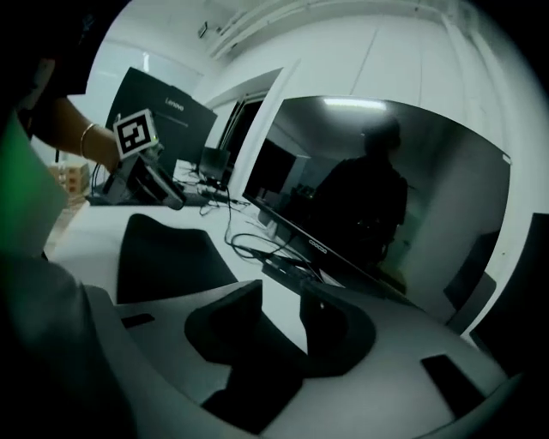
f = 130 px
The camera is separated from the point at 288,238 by 0.437 metres.
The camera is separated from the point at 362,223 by 0.210 metres.
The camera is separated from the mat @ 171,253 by 0.207 metres.
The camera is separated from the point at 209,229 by 0.356 metres.
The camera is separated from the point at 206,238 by 0.306 metres.
